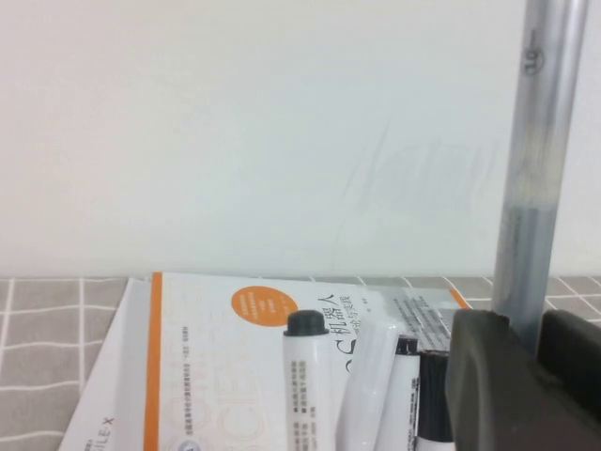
### Depth to the surface at x=115, y=344, please.
38.2 cm

### does the surface at x=577, y=376 sit closer to the lens than the surface at x=87, y=321 does
Reply YES or NO.
YES

### Which one is less deep in the scene, the surface at x=573, y=229 or the surface at x=180, y=173?
The surface at x=180, y=173

### Depth estimate for the surface at x=16, y=71, please.
35.8 cm

### For this image, determine the depth of the surface at x=245, y=187.
45.2 cm

### How far does the surface at x=573, y=229 sit from the surface at x=87, y=321?
46.5 cm

